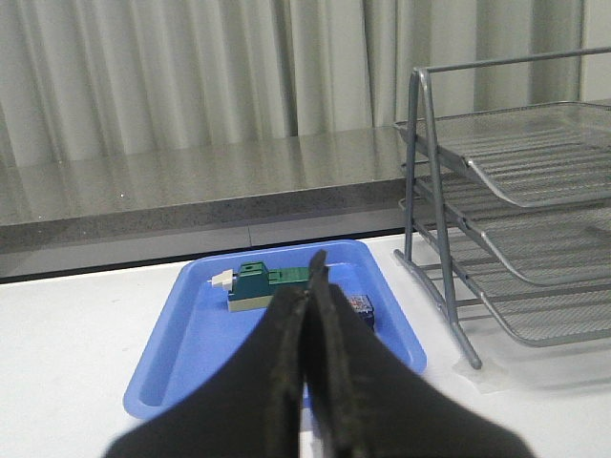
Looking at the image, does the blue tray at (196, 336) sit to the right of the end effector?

No.

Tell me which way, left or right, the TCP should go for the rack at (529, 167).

right

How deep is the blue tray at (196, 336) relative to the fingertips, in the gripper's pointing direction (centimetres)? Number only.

33.8

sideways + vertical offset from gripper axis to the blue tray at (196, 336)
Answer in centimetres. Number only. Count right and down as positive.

(-11.5, 23.8)

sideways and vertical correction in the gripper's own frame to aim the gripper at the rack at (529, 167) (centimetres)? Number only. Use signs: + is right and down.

(23.7, 5.9)

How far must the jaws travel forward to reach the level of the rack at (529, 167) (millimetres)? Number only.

375

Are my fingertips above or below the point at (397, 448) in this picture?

Above.

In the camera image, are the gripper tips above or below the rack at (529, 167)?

Below.

